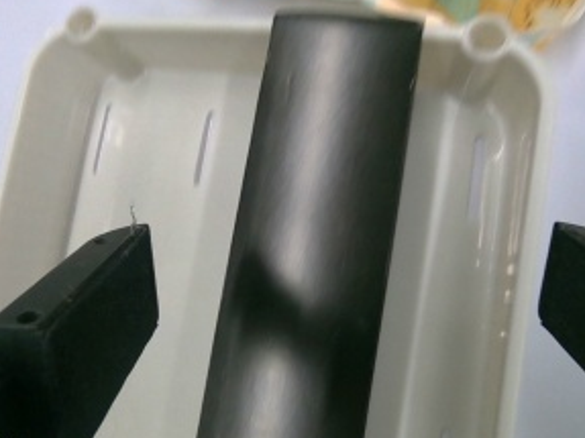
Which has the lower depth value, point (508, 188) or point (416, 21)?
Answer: point (416, 21)
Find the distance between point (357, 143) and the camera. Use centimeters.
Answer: 13.3 cm
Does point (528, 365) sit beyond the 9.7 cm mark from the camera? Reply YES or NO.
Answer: YES
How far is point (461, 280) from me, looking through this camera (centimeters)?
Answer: 17.3 cm
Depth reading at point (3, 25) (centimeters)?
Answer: 24.5 cm
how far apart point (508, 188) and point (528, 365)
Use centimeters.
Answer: 6.8 cm
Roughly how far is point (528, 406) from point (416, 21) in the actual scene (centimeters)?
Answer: 14.5 cm
